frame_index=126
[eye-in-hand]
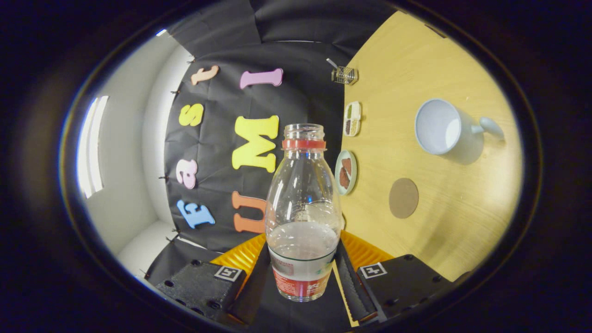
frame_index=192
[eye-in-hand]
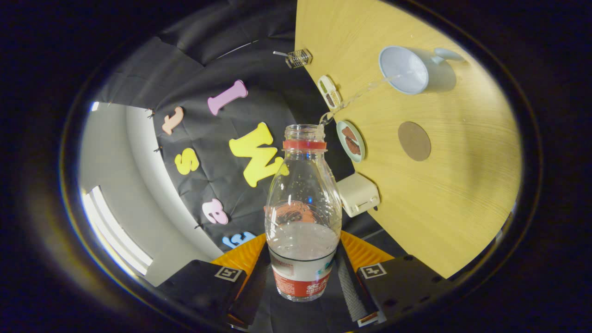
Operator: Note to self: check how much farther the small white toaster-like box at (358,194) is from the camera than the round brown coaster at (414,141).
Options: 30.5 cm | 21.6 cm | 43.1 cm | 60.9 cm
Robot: 30.5 cm
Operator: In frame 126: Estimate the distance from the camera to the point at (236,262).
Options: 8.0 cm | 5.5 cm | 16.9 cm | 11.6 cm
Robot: 8.0 cm
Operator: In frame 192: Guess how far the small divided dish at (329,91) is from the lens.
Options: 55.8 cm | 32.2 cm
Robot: 55.8 cm
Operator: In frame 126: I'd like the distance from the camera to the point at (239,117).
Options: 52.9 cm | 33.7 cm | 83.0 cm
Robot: 83.0 cm
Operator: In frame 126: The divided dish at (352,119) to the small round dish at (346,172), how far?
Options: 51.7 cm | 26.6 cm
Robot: 26.6 cm
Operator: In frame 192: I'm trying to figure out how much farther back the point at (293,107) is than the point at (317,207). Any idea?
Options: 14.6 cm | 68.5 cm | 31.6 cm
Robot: 68.5 cm
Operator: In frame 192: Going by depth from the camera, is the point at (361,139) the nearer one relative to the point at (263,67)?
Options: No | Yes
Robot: Yes
